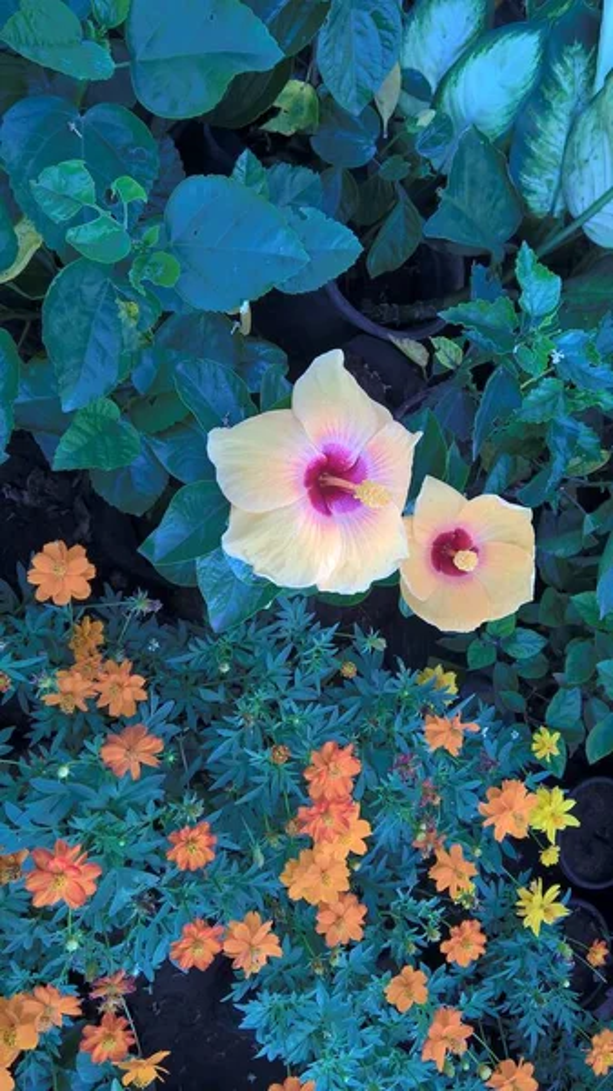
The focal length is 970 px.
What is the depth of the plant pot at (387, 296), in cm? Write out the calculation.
Edges: (327, 298), (464, 259)
Real span ≈ 18.9 cm
Span in pixels = √((464 − 327)² + (298 − 259)²) = 142 px
Distance = focal length × real span / span in pixels = 970 × 18.9 / 142 = 129.1 cm
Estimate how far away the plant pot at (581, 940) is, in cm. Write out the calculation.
Edges: (578, 898), (592, 1007)
Real span ≈ 17.7 cm
Span in pixels = √((592 − 578)² + (1007 − 898)²) = 110 px
Distance = focal length × real span / span in pixels = 970 × 17.7 / 110 = 156.1 cm
